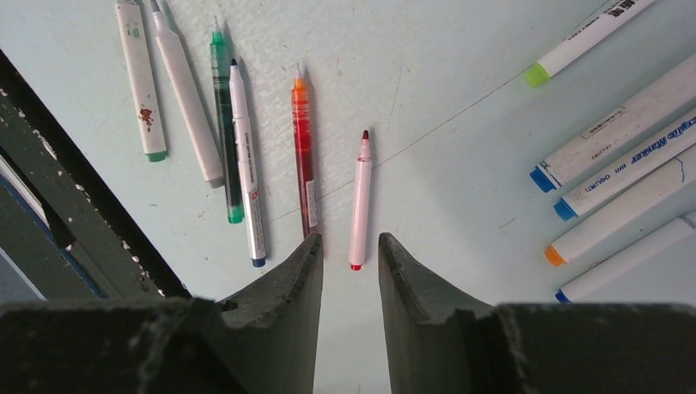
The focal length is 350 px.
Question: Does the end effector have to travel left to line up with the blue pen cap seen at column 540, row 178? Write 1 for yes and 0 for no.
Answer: 0

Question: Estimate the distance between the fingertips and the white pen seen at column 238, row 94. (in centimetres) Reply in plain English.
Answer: Straight-line range from the fingertips to the white pen seen at column 238, row 94: 11.4 centimeters.

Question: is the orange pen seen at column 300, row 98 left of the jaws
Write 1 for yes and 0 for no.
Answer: 1

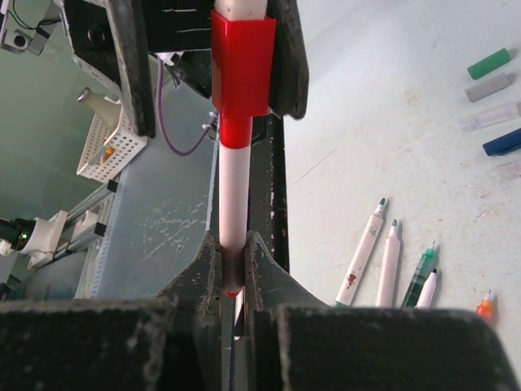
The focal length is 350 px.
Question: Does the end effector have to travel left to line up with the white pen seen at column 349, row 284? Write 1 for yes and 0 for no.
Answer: 0

